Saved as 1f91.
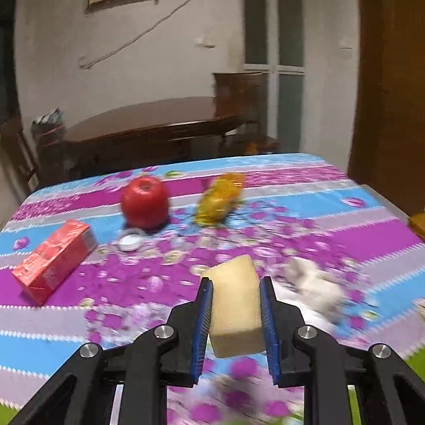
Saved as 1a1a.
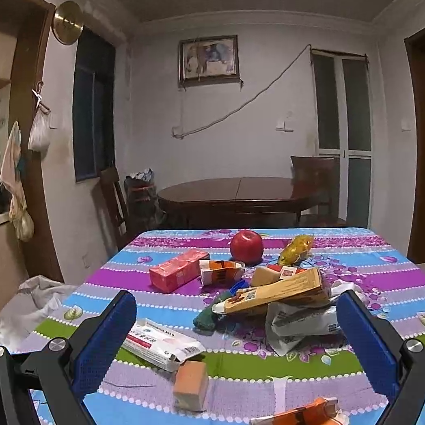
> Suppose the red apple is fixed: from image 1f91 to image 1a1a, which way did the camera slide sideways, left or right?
left
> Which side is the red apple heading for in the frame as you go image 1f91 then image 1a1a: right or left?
right
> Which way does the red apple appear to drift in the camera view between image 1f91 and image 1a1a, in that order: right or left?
right
